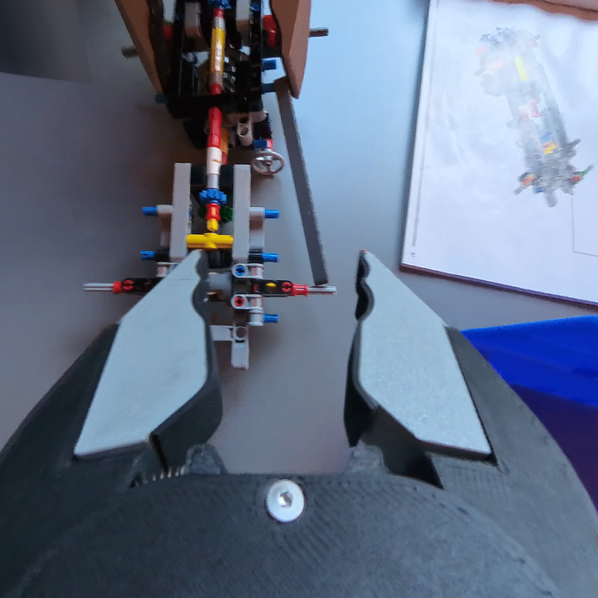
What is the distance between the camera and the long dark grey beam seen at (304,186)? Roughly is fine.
18 cm
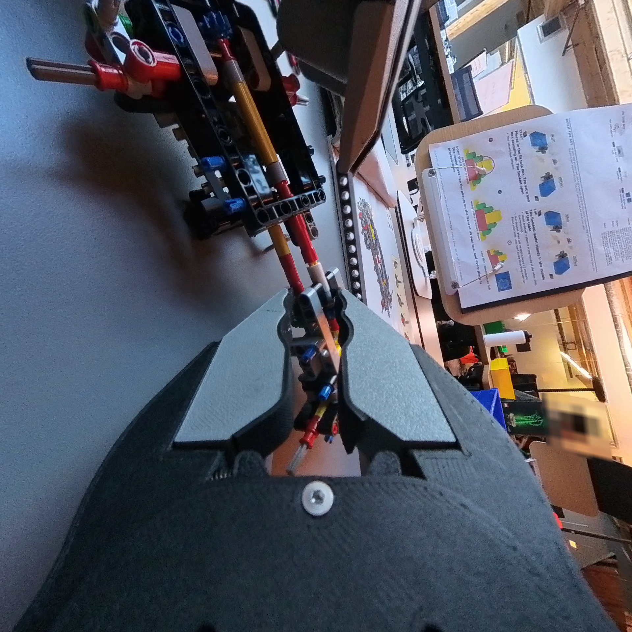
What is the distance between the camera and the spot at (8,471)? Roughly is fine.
7 cm
